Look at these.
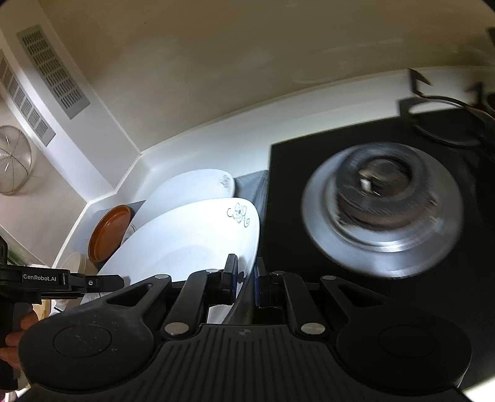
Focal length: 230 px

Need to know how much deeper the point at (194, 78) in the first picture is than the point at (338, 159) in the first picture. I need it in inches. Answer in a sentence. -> My estimate is 4.1 inches.
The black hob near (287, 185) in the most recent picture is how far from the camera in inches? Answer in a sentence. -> It's roughly 12.4 inches from the lens.
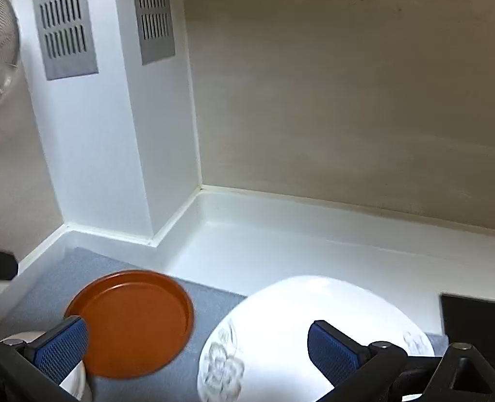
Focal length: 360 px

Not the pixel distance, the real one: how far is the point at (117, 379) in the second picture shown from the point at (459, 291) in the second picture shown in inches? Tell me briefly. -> Best guess: 16.5 inches.
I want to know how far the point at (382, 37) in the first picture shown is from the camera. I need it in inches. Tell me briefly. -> Maybe 10.9 inches.
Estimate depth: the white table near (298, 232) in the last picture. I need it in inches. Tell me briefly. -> Somewhere near 20.1 inches.
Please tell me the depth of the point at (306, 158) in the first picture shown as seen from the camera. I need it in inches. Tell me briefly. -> Estimated at 13.3 inches.
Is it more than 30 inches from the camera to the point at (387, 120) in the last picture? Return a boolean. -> false
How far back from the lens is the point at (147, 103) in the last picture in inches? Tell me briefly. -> 14.8 inches or so.
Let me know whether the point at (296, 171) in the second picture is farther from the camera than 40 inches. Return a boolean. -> false
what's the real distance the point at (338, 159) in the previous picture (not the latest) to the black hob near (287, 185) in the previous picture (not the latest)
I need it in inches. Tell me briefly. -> roughly 3.2 inches
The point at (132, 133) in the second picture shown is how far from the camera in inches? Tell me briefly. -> 14.3 inches from the camera.
